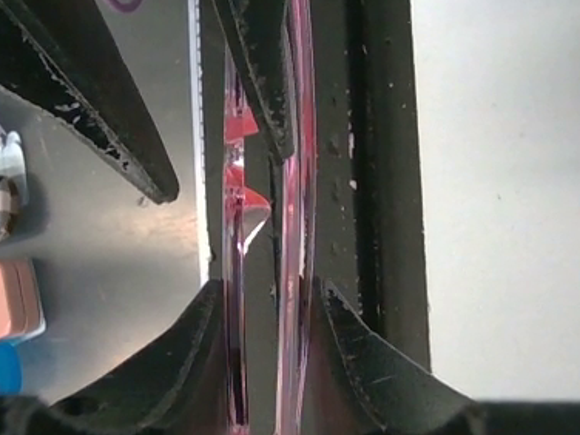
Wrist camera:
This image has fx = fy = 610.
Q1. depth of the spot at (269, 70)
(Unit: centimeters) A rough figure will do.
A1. 11 centimeters

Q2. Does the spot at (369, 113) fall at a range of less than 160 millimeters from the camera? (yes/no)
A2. no

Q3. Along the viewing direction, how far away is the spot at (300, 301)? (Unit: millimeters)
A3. 137 millimeters

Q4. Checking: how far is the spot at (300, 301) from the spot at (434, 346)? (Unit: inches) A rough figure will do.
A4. 9 inches

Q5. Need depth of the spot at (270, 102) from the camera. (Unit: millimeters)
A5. 116 millimeters

